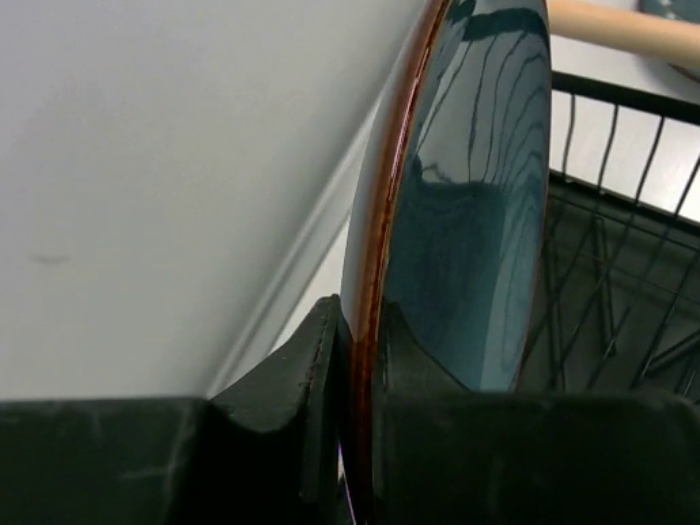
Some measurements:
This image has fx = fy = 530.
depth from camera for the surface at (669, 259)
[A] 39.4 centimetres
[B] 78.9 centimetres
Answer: [A] 39.4 centimetres
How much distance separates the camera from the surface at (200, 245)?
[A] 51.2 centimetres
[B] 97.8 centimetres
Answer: [A] 51.2 centimetres
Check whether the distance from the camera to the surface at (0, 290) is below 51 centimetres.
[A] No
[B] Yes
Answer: [B] Yes
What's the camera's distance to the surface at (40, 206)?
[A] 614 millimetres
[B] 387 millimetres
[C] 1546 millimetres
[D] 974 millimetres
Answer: [B] 387 millimetres
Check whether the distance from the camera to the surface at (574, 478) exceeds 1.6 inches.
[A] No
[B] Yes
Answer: [A] No
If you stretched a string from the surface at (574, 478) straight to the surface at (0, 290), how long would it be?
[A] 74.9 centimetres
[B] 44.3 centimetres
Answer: [B] 44.3 centimetres
